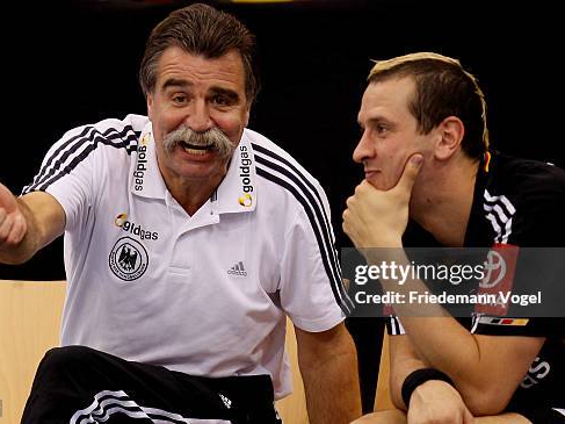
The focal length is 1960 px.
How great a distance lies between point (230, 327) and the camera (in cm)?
438

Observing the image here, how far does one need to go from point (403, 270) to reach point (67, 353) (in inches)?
25.9

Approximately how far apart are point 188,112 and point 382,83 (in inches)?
17.3

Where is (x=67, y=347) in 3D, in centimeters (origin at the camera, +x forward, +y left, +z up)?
(378, 41, -26)

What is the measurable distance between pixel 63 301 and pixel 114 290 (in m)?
0.84

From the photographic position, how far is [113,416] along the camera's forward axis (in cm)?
388

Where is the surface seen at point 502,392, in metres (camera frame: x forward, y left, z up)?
(3.63, -0.41, -0.33)

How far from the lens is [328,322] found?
452 cm

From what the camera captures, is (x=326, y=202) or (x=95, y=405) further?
(x=326, y=202)

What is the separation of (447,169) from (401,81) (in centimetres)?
21

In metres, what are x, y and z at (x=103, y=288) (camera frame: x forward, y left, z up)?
(4.43, 0.40, -0.17)

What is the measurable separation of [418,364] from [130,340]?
2.68 feet

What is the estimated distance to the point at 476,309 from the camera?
390 cm

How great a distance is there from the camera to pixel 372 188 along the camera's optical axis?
159 inches

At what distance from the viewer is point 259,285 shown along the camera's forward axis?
4.41m

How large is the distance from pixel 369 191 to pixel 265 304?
1.78 ft

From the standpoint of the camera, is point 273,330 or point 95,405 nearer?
point 95,405

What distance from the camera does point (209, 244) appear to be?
4390 mm

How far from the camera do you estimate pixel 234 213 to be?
14.5 ft

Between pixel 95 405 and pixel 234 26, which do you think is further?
pixel 234 26

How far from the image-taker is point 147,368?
4.09m
